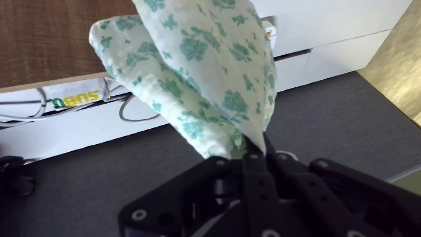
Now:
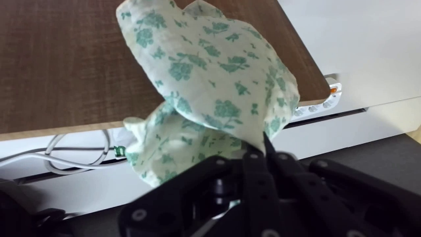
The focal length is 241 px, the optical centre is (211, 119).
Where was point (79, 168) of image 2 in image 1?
[19, 121]
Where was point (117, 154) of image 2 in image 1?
[55, 106]
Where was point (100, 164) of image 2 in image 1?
[41, 115]
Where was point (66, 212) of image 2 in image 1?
[24, 158]
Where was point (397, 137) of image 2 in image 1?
[346, 75]
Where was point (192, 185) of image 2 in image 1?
on the gripper
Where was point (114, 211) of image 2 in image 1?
[70, 156]
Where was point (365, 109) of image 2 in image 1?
[310, 50]
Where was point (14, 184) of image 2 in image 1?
out of view
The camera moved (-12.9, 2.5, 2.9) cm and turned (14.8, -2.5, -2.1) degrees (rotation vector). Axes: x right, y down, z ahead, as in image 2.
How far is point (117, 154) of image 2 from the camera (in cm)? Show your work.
Match in image 1: (55, 106)
Lens distortion: small
Without the rotation = (55, 106) rotated by (-14.8, 2.5, 2.1) degrees = (67, 163)
Shift in x = 67 − 117 = -50 px
Pixels from centre = 67 − 211 = -144 px
Depth = (focal length × move right − pixels from centre × move ahead) ÷ shift = (241 × (-12.9) − (-144) × 2.9) ÷ (-50) = (-3108.9 − (-417.6)) ÷ (-50) = -2691.3 ÷ (-50) = 53.8 cm
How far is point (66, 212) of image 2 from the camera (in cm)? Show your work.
Match in image 1: (24, 158)
Lens distortion: small
Without the rotation = (24, 158) rotated by (-14.8, 2.5, 2.1) degrees = (25, 216)
Shift in x = 25 − 66 = -41 px
Pixels from centre = 25 − 211 = -186 px
Depth = (focal length × move right − pixels from centre × move ahead) ÷ shift = (241 × (-12.9) − (-186) × 2.9) ÷ (-41) = (-3108.9 − (-539.4)) ÷ (-41) = -2569.5 ÷ (-41) = 62.7 cm
